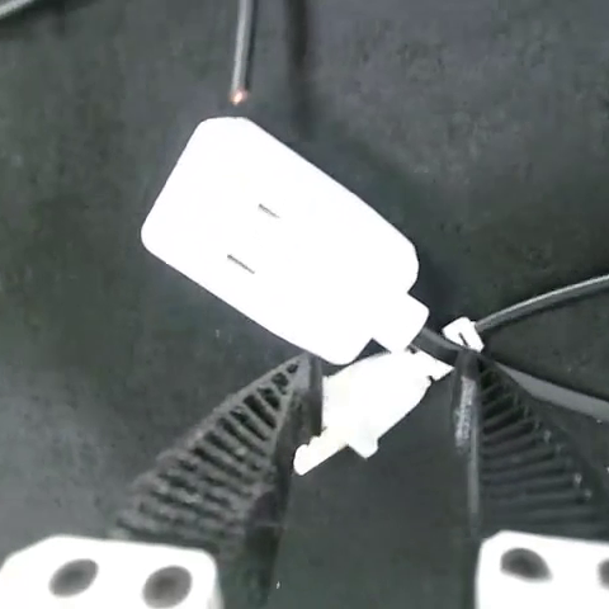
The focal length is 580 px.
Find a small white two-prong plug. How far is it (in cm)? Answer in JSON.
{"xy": [358, 406], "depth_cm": 12.8}
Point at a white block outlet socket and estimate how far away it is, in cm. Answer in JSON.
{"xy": [282, 260], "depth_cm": 11.3}
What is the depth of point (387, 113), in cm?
11.4
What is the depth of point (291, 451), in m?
0.109
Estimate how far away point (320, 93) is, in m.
0.115
